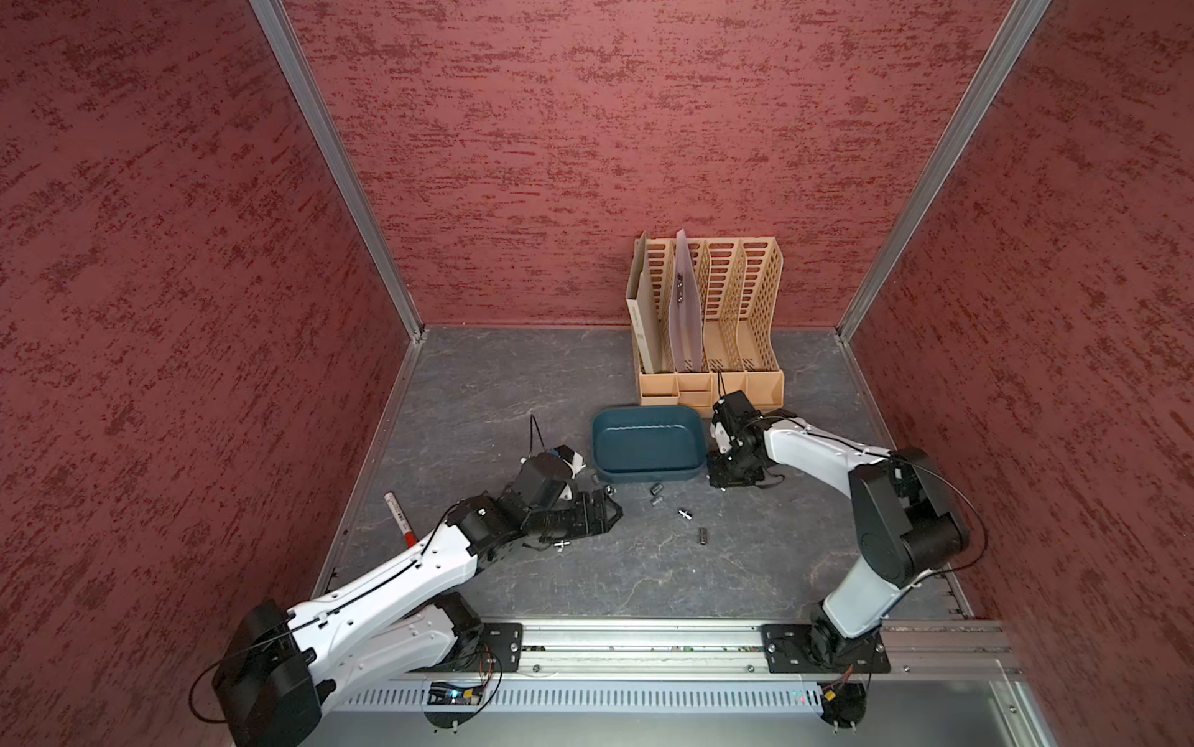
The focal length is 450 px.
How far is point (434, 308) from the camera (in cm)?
122.1
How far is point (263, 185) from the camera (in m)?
0.726
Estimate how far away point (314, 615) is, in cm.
43.3
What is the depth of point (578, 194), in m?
0.961
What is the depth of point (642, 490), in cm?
93.8
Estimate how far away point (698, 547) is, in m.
0.866
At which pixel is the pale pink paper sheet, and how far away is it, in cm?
(685, 339), 120.1 cm
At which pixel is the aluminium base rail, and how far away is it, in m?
(566, 653), 0.759 m
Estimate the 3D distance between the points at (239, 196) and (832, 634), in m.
1.094
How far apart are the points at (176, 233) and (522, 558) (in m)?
0.713
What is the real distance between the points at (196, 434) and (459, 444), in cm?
46.3
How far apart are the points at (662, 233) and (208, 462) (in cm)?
90.9
